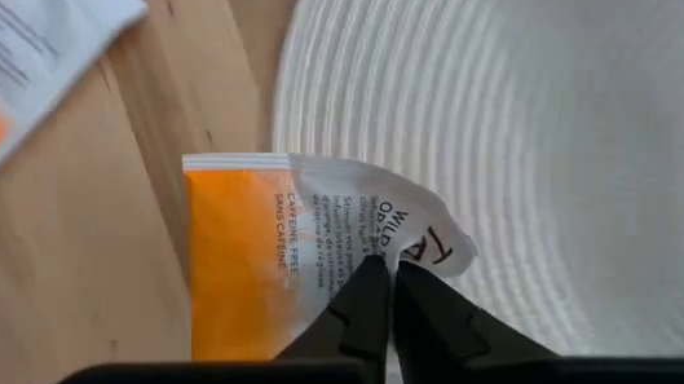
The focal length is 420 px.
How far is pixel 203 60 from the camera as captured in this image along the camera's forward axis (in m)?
0.138

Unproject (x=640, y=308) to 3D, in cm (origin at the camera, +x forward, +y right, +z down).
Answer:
(13.7, 10.0, 3.9)

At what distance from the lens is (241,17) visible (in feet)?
0.450

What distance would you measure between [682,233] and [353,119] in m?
0.115

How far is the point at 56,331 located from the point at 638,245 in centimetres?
19.6

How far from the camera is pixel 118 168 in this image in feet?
0.458

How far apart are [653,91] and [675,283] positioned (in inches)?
2.54

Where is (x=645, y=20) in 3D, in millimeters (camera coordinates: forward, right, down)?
(133, 98, -56)

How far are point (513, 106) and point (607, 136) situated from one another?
0.032 m

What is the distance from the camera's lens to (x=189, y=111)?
13.8 cm

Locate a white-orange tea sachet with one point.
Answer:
(261, 257)

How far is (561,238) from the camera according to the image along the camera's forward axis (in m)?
0.136

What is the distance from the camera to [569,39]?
5.29 inches

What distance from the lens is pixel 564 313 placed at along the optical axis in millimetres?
137

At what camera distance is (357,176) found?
4.28 inches
